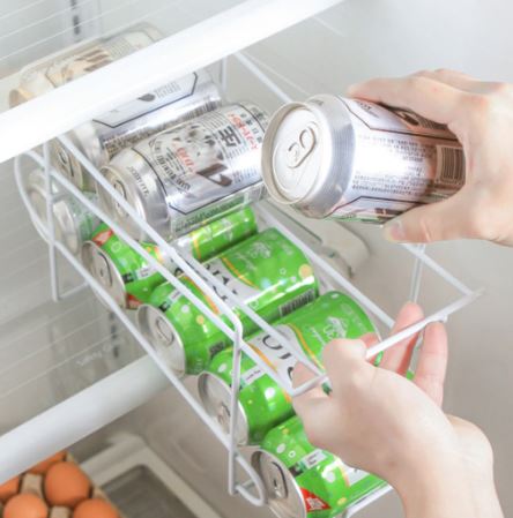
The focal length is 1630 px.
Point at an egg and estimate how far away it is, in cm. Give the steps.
Location: (66, 485)
Endpoints: (45, 477), (88, 493)
Apparent span = sqrt((88 - 45)^2 + (493 - 477)^2) = 46 px
Actual span ≈ 3.6 cm
Depth = focal length * actual span / apparent span = 1630 * 3.6 / 46 = 127.6 cm
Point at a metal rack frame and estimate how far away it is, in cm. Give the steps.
Location: (213, 285)
Endpoints: (15, 171), (389, 489)
Apparent span = sqrt((389 - 15)^2 + (489 - 171)^2) = 491 px
Actual span ≈ 30.9 cm
Depth = focal length * actual span / apparent span = 1630 * 30.9 / 491 = 102.6 cm
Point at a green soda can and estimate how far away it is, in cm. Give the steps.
Location: (246, 279)
Endpoints: (154, 344), (304, 254)
Apparent span = sqrt((304 - 154)^2 + (344 - 254)^2) = 175 px
Actual span ≈ 11.2 cm
Depth = focal length * actual span / apparent span = 1630 * 11.2 / 175 = 104.3 cm
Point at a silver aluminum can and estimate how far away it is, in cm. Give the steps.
Location: (357, 159)
Endpoints: (262, 152), (463, 166)
Apparent span = sqrt((463 - 262)^2 + (166 - 152)^2) = 201 px
Actual span ≈ 11.0 cm
Depth = focal length * actual span / apparent span = 1630 * 11.0 / 201 = 89.2 cm
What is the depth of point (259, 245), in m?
1.06
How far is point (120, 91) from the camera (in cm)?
92.6
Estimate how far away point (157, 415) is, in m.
1.36
